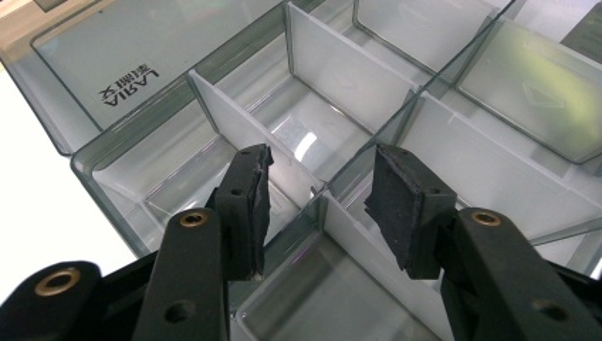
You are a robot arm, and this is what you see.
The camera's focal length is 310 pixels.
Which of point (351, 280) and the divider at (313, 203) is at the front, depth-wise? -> the divider at (313, 203)
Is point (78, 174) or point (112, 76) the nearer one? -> point (78, 174)
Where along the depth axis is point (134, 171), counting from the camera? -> approx. 142 millimetres
